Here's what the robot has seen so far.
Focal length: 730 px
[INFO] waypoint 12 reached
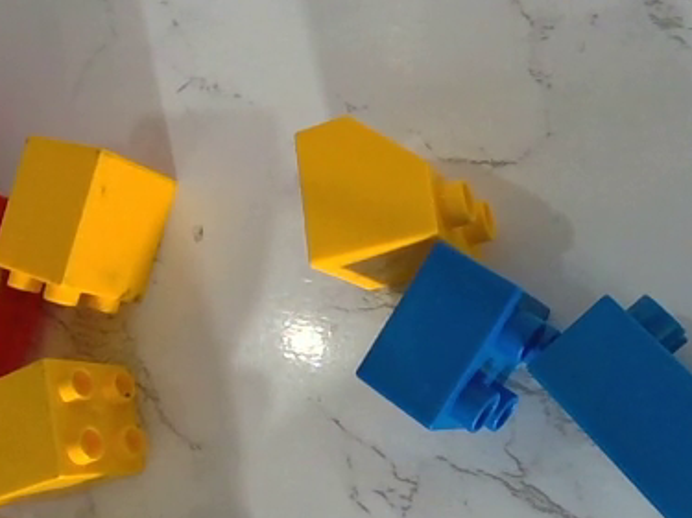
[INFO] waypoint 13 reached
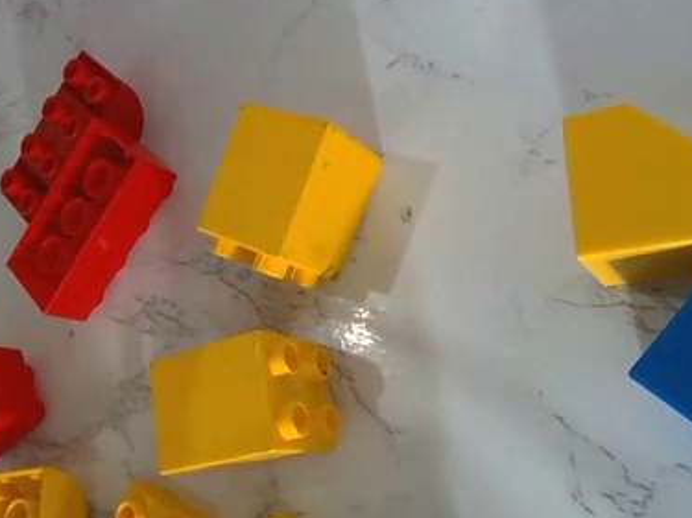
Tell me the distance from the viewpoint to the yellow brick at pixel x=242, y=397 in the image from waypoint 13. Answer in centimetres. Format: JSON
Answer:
{"result_cm": 18.7}
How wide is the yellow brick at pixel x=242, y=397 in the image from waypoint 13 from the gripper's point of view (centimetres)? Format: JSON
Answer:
{"result_cm": 3.3}
